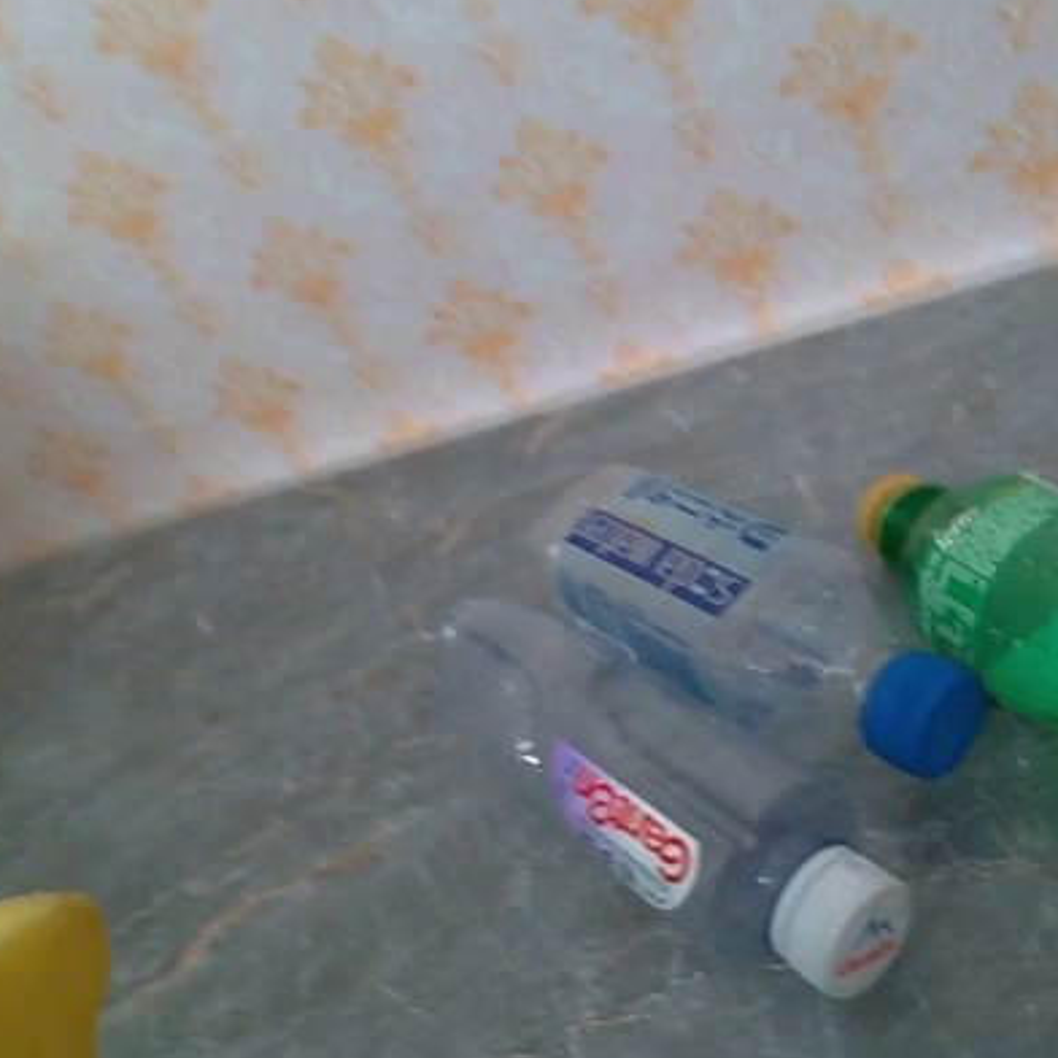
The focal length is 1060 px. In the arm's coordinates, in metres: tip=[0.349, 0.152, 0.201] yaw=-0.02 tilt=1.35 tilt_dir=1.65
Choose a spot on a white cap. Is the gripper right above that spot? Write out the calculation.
White cap: pixel (840, 921)
Spot straight below the gripper: below the image
Gap right in the image ≈ -0.011 m
Gap up in the image ≈ 0.082 m
Image right, in the arm's axes = (cos(yaw), sin(yaw)) = (cos(-0.02), sin(-0.02)) = (1.000, -0.020)
Image up, in the arm's axes = (-sin(yaw), cos(yaw)) = (0.020, 1.000)
Move = gap right × image right + gap up × image up = -0.011 × (1.000, -0.020) + 0.082 × (0.020, 1.000) = (-0.009, 0.082) m
Target = tip + move = (0.349, 0.152) + (-0.009, 0.082) = (0.340, 0.234) m
Distance to move = √((-0.009)² + 0.082²) = 0.082 m
Lined up (within 0.02 m)? 0.082 ≥ 0.02, so no
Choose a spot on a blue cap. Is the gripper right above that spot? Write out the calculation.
Blue cap: pixel (924, 716)
Spot straight below the gripper: below the image
Gap right in the image ≈ 0.019 m
Gap up in the image ≈ 0.132 m
Image right, in the arm's axes = (cos(yaw), sin(yaw)) = (cos(-0.02), sin(-0.02)) = (1.000, -0.020)
Image up, in the arm's axes = (-sin(yaw), cos(yaw)) = (0.020, 1.000)
Move = gap right × image right + gap up × image up = 0.019 × (1.000, -0.020) + 0.132 × (0.020, 1.000) = (0.022, 0.132) m
Target = tip + move = (0.349, 0.152) + (0.022, 0.132) = (0.371, 0.284) m
Distance to move = √(0.022² + 0.132²) = 0.134 m
Lined up (within 0.02 m)? 0.134 ≥ 0.02, so no
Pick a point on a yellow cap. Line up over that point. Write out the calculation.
Yellow cap: pixel (878, 506)
Spot straight below the gripper: below the image
Gap right in the image ≈ 0.021 m
Gap up in the image ≈ 0.232 m
Image right, in the arm's axes = (cos(yaw), sin(yaw)) = (cos(-0.02), sin(-0.02)) = (1.000, -0.020)
Image up, in the arm's axes = (-sin(yaw), cos(yaw)) = (0.020, 1.000)
Move = gap right × image right + gap up × image up = 0.021 × (1.000, -0.020) + 0.232 × (0.020, 1.000) = (0.026, 0.232) m
Target = tip + move = (0.349, 0.152) + (0.026, 0.232) = (0.375, 0.384) m
Distance to move = √(0.026² + 0.232²) = 0.233 m
Lined up before moving (within 0.02 m)? 0.233 ≥ 0.02, so no
